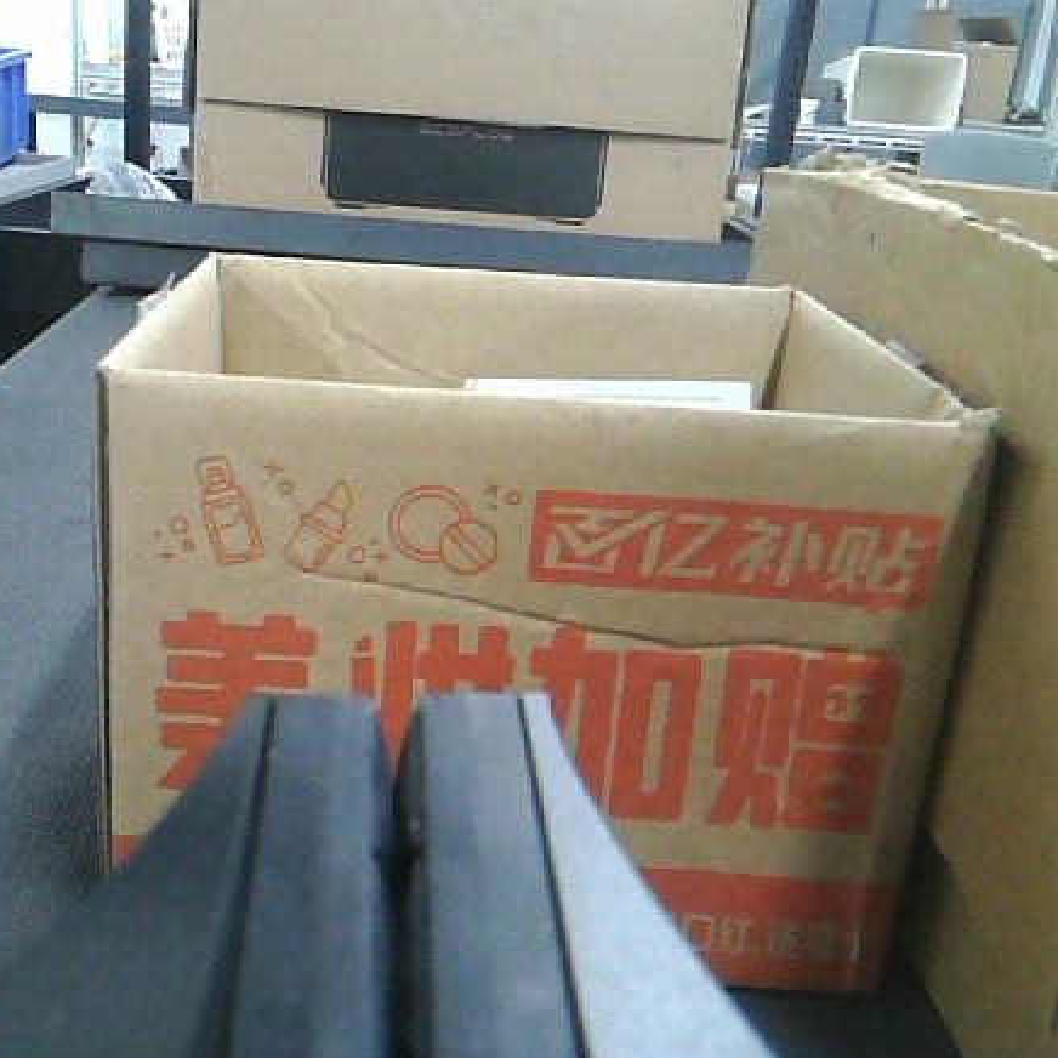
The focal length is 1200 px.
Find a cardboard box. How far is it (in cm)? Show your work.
Location: (726, 588)
Opposite edges: (102, 498), (947, 674)
Size in pixels = √((947 - 102)² + (674 - 498)²) = 863 px
True size ≈ 21.1 cm
Distance = focal length · true size / size in pixels = 1200 · 21.1 / 863 = 29.3 cm
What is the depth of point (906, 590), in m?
0.285
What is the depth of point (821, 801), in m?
0.306
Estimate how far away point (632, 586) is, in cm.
28.9
